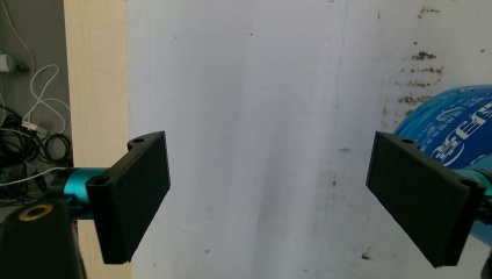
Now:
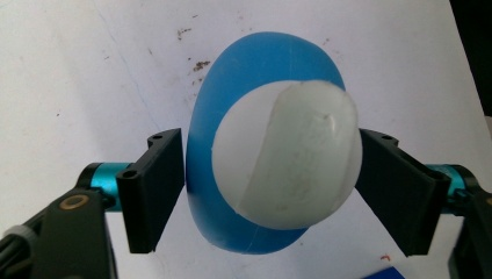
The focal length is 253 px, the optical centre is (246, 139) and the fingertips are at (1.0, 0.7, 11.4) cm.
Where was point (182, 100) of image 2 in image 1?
[379, 82]
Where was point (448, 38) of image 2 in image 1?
out of view
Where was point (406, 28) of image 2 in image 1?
out of view
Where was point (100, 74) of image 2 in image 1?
[314, 15]
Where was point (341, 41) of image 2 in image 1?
out of view
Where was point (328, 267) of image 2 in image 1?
out of view
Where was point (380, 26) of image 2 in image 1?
out of view
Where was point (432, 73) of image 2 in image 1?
out of view
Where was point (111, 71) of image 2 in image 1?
[327, 17]
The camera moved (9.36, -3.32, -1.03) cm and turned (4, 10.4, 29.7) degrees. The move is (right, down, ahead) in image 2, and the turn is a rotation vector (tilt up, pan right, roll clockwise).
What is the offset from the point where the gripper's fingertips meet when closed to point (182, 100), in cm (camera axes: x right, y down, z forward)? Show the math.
In image 1: (379, 82)
Lens distortion: small
Without the rotation = (379, 82) rotated by (-4, -10.4, -29.7) degrees = (288, 60)
Shift in x = 288 - 182 = 106 px
Pixels from centre = 288 - 246 = 42 px
Depth = (focal length × move right - pixels from centre × move ahead) / shift = (253 × 9.36 - 42 × (-1.03)) / 106 = (2368.08 - (-43.26)) / 106 = 2411.34 / 106 = 22.7 cm
Right of the camera = (x - centre x) × depth / focal length = (182 - 246) × 22.7 / 253 = -5.7 cm
Down from the camera = (y - centre y) × depth / focal length = (100 - 139) × 22.7 / 253 = -3.5 cm
Offset = (right, down, depth) - fingertips = (-5.7, -3.5, 22.7) - (1.0, 0.7, 11.4) = (-6.7, -4.2, 11.3) cm
Between the fingers? no
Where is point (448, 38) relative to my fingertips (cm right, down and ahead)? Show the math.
In image 1: out of view, so can't triangulate
Depth ≈ 23.3 cm
Right of the camera ≈ 18.9 cm
Down from the camera ≈ -9.4 cm
Offset = (right, down, depth) - fingertips = (18.9, -9.4, 23.3) - (1.0, 0.7, 11.4) = (17.9, -10.1, 11.9) cm
Between the fingers? no
